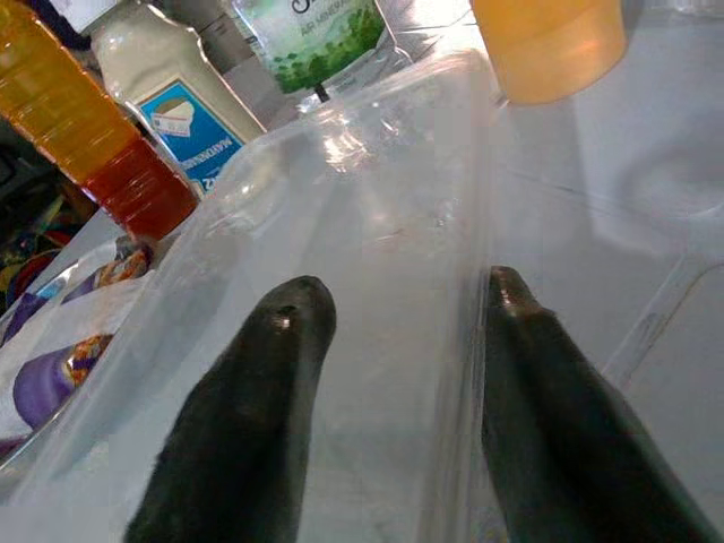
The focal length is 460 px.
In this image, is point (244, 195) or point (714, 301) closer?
point (714, 301)

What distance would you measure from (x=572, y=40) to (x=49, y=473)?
246mm

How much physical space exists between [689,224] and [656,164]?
0.087 ft

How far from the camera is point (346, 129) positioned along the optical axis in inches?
8.59

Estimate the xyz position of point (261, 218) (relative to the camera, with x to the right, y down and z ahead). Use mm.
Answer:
(-54, -25, 245)

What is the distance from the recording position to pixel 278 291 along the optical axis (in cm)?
9.0

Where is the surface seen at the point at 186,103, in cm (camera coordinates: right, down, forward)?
(-9.7, -9.0, 25.1)

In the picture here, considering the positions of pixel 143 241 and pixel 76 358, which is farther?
pixel 143 241

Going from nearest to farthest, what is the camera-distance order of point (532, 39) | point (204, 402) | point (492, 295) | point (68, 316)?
point (204, 402)
point (492, 295)
point (532, 39)
point (68, 316)

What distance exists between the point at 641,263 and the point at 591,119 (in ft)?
0.236

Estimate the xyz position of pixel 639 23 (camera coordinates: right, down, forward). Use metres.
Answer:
(0.110, -0.096, 0.181)

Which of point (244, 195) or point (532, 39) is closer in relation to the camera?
point (532, 39)

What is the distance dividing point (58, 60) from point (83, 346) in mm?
195

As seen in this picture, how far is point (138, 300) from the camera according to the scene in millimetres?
202

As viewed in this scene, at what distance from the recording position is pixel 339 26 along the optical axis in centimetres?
20.0

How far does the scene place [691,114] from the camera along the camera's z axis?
5.44 inches

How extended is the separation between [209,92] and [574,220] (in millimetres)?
204

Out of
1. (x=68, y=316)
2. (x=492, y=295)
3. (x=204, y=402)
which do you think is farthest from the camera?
(x=68, y=316)

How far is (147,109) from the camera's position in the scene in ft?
0.828

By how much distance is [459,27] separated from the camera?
29.5 cm

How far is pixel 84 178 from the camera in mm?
307

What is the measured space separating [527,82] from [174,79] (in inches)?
7.10

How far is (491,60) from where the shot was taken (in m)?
0.192
